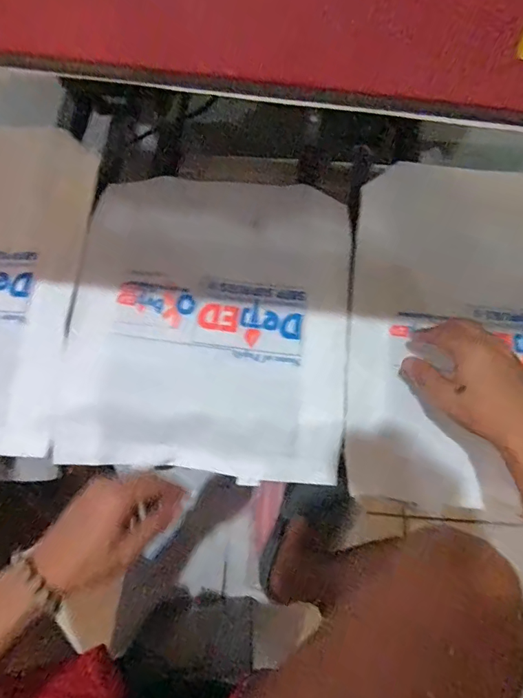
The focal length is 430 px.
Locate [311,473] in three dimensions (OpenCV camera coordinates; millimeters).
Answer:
(57, 141, 483)

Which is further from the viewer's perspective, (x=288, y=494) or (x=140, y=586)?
(x=140, y=586)

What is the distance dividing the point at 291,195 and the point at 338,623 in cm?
48.6

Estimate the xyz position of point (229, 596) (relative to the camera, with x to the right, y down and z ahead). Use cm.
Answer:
(-6.9, 53.0, 91.1)

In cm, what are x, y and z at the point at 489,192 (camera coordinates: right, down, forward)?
(30.6, -21.0, 57.1)

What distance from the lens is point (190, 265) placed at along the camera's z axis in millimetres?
543

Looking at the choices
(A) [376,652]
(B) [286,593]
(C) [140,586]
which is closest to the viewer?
(A) [376,652]

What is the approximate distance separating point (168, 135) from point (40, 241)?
0.328 metres

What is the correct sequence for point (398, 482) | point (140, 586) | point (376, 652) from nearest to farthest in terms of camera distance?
point (376, 652) → point (398, 482) → point (140, 586)

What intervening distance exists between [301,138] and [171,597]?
938 mm

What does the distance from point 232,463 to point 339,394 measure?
0.147 meters

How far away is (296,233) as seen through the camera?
1.859 ft

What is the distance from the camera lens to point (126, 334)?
0.498 m

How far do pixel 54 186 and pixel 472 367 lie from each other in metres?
0.532

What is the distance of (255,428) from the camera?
0.493m

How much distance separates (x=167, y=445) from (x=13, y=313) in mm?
237

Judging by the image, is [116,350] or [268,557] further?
[268,557]

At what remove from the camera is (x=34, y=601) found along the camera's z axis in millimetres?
328

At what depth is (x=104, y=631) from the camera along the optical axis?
2.805 ft

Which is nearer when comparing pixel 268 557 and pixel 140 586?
pixel 268 557

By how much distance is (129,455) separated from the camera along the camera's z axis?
19.37 inches

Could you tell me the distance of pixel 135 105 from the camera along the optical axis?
2.299 feet

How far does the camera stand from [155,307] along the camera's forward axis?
0.512 meters
